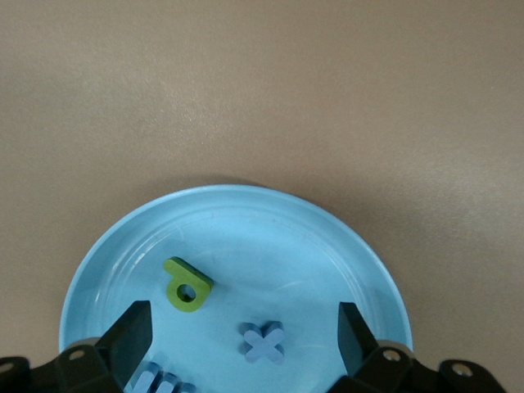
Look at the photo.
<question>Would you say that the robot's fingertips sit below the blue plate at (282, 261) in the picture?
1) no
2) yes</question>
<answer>2)</answer>
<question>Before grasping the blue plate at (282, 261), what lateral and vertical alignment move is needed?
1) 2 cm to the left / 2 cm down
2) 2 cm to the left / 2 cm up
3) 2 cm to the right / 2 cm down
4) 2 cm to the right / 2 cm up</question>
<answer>4)</answer>
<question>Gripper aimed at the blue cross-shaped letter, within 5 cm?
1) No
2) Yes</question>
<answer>2)</answer>
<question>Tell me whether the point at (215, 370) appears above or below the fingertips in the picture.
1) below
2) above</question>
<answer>1)</answer>
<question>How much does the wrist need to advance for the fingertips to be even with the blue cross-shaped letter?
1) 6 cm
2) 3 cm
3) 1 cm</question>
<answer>2)</answer>
